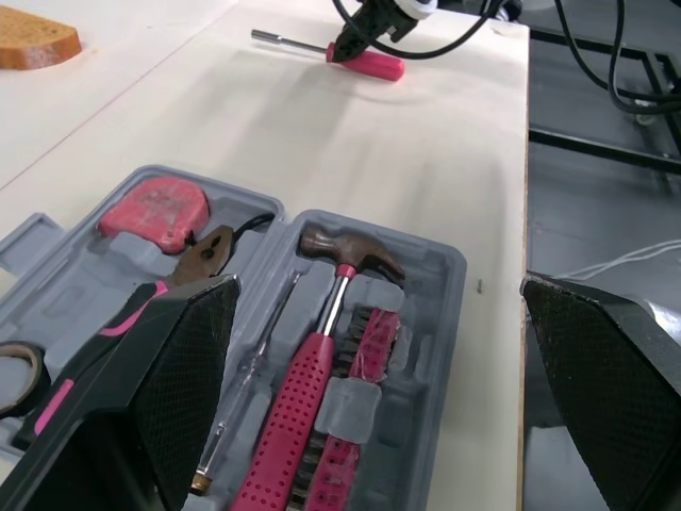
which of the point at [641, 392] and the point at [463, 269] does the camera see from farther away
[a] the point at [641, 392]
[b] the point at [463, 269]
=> [b]
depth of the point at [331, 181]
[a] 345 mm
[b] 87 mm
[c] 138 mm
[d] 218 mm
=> [a]
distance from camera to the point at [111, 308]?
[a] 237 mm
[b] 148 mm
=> [a]
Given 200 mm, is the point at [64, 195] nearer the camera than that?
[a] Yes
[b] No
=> [b]
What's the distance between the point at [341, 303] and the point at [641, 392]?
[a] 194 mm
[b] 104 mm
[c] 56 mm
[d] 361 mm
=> [a]
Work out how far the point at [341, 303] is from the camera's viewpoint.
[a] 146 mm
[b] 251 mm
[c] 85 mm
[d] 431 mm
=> [b]
